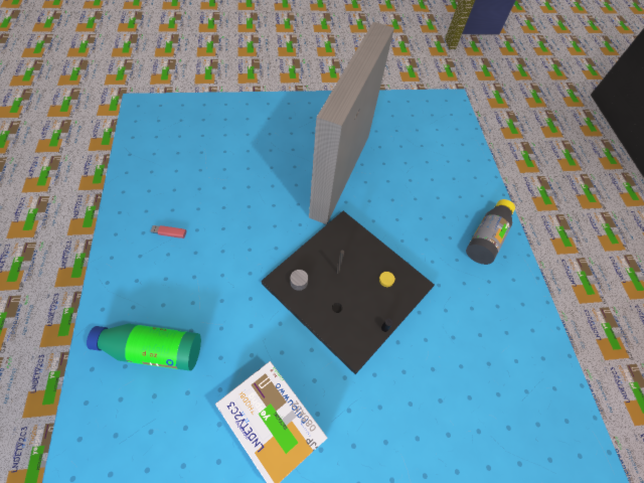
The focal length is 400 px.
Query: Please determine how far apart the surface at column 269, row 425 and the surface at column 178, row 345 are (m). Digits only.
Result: 0.148
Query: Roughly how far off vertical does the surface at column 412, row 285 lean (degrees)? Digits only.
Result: 90
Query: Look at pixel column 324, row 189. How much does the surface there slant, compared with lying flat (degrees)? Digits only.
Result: 90
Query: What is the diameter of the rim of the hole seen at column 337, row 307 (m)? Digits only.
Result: 0.016
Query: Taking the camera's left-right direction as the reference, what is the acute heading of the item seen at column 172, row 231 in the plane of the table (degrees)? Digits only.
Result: 7
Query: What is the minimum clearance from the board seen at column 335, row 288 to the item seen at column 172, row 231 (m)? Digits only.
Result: 0.146
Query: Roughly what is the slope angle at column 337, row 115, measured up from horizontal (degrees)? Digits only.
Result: 0
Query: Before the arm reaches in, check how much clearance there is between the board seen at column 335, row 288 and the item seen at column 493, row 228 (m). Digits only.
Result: 0.085
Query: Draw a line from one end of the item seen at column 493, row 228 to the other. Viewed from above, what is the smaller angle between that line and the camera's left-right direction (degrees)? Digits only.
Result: 56
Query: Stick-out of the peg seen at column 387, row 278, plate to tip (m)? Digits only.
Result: 0.007
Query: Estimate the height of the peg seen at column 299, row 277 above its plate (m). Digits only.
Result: 0.017
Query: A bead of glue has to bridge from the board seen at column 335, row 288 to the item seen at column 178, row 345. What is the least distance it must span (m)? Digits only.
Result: 0.113
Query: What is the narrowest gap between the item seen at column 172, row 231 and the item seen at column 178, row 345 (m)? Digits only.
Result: 0.151
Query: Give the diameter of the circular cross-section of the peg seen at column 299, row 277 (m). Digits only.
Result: 0.026
